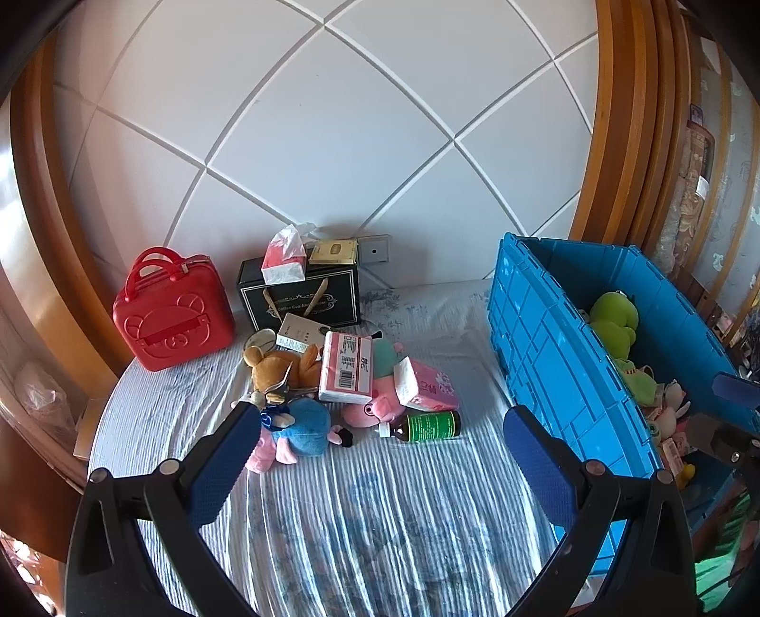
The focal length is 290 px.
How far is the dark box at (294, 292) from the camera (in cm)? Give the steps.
Physical size ≈ 27.8 cm
Edge pixels: (240, 296), (358, 289)
Apparent size = √((358 - 240)² + (296 - 289)²) = 118 px
Depth = focal length · physical size / apparent size = 290 · 27.8 / 118 = 68.3 cm
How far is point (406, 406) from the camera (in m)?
0.558
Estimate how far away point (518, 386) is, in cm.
47.0
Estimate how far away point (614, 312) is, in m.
0.508
